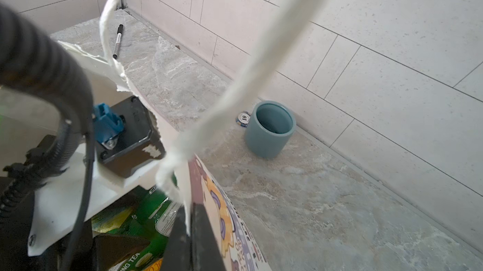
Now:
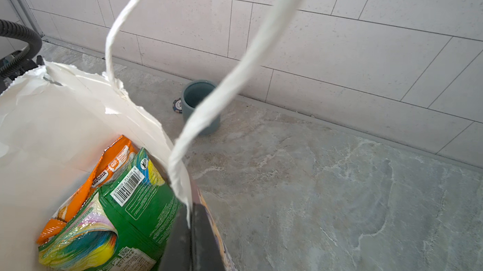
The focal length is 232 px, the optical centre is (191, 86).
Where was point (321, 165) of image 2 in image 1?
[384, 240]
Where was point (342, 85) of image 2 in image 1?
[433, 165]
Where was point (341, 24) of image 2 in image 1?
[462, 101]
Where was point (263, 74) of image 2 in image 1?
[339, 119]
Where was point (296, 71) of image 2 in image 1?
[381, 129]
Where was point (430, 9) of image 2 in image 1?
out of view
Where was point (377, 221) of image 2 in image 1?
out of view
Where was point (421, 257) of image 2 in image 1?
out of view
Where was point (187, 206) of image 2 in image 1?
on the gripper
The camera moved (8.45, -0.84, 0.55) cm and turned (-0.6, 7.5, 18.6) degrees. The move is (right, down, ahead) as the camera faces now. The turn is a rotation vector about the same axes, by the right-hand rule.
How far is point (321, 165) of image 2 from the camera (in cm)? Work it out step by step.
Same point in image 1: (384, 240)
Lens distortion: small, but non-square pixels can throw off triangulation
Estimated depth ≈ 40.4 cm
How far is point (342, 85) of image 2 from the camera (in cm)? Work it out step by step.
Same point in image 1: (433, 165)
Lens distortion: small, but non-square pixels can throw off triangulation
Estimated depth ≈ 43.1 cm
